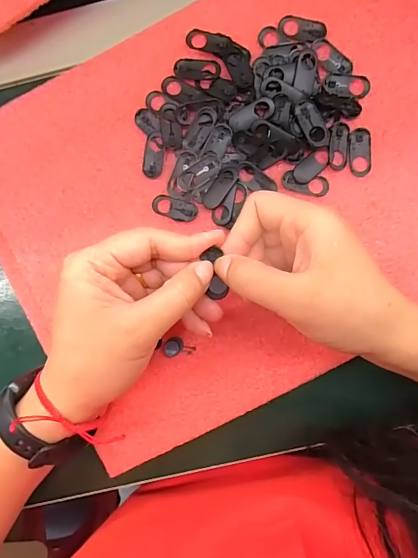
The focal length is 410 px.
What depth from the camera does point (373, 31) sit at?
0.28m

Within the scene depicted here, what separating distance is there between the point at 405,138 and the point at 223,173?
125mm

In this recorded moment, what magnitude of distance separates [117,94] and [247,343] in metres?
0.19

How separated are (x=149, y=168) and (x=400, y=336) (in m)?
0.19

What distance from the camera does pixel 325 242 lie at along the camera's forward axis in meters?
0.21

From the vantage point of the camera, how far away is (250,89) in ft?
0.89

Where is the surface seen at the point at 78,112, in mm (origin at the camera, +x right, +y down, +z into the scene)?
(-91, -115, 283)

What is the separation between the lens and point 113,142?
0.926 ft

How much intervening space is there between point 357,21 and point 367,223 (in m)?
0.14

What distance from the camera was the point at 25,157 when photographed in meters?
0.29

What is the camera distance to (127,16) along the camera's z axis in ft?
0.93

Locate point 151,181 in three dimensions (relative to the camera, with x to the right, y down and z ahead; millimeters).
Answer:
(-40, -67, 283)

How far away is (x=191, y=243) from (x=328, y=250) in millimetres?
73

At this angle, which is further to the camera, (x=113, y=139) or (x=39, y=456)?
(x=113, y=139)

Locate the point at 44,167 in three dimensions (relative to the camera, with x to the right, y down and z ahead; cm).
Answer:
(-11.5, -7.8, 28.5)

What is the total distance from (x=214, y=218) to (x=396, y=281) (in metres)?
0.13

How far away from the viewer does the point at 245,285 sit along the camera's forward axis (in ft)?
0.68

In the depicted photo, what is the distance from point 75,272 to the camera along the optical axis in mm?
211

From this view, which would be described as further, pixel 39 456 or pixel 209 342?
pixel 209 342

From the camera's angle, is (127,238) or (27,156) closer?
(127,238)

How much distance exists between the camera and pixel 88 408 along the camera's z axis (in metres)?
0.21
